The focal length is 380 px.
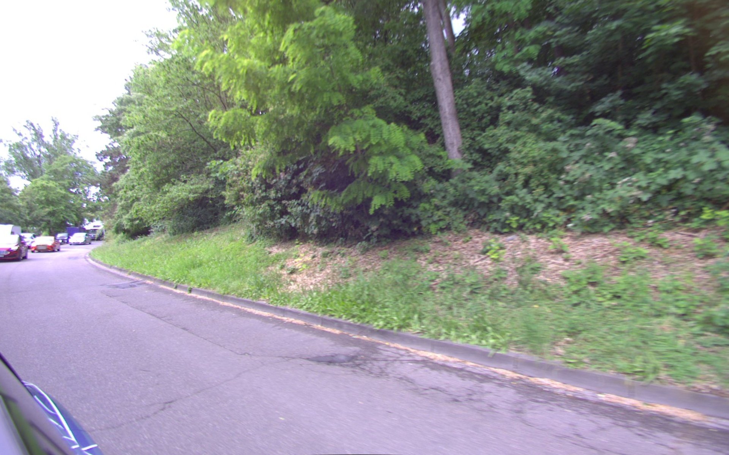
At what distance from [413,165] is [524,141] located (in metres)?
2.06

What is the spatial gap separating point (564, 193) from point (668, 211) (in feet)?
4.55

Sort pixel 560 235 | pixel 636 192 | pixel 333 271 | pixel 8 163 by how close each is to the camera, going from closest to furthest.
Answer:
pixel 636 192 → pixel 560 235 → pixel 333 271 → pixel 8 163

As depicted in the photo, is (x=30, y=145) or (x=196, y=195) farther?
(x=30, y=145)

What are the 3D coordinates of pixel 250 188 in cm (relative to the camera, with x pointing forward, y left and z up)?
(1084, 310, 106)

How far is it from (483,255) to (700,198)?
2.99 meters

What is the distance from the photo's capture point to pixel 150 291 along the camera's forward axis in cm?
1010

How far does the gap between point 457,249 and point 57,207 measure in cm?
7225

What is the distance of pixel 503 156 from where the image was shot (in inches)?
320

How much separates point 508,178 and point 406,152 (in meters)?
2.13

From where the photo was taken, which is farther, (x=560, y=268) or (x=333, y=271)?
(x=333, y=271)

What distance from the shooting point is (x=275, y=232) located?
40.3ft

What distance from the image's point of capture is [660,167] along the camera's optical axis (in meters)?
5.67

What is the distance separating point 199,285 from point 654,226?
30.2 feet

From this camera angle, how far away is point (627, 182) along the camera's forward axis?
5.82m

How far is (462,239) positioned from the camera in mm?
7195

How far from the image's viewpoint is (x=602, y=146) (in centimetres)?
644

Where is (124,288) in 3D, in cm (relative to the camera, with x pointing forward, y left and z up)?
(1122, 694, -180)

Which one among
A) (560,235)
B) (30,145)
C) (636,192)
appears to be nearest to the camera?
(636,192)

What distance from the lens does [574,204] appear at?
20.6ft

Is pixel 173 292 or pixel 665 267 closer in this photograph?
pixel 665 267

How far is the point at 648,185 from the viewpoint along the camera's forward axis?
579 cm

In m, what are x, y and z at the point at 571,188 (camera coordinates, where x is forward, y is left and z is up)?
(6.34, -3.55, 0.61)
